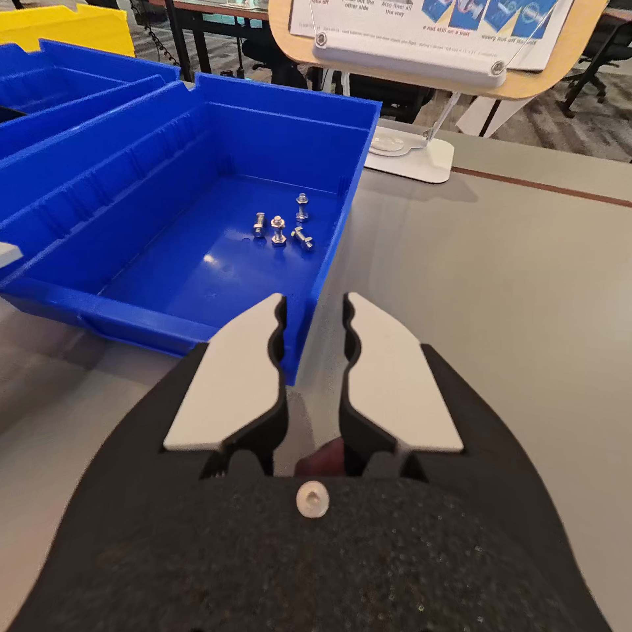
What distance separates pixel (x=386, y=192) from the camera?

Maybe 370 mm.

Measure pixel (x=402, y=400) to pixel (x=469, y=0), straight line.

I'd say 420 mm.

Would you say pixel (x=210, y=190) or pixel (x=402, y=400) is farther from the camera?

I'd go with pixel (x=210, y=190).

